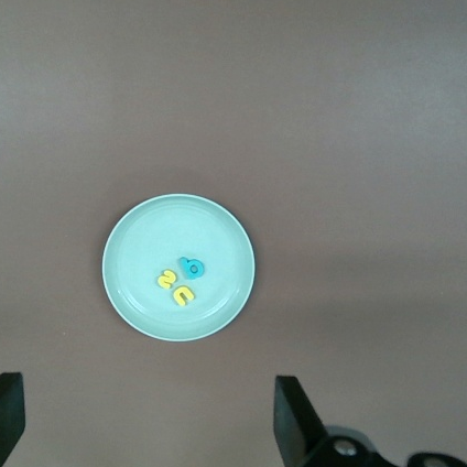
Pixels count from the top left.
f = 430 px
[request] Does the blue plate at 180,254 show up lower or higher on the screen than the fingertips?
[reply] higher
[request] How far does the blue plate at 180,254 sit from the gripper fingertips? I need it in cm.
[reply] 41
